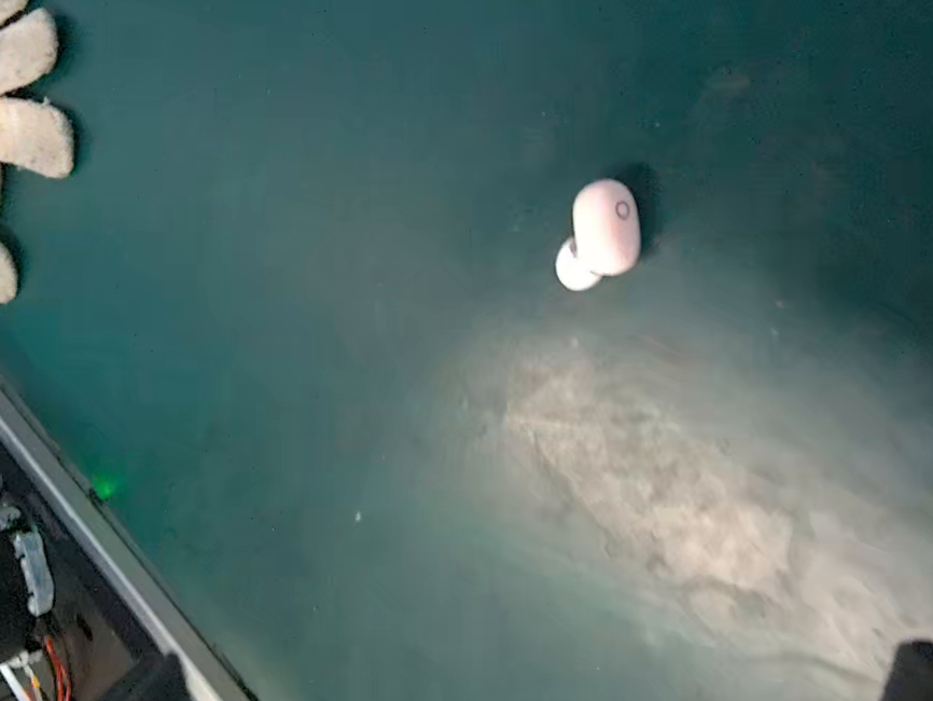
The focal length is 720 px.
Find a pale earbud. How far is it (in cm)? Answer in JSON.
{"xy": [604, 247], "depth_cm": 17.6}
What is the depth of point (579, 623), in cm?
19.9
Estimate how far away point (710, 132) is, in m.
0.172
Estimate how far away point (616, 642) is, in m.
0.193
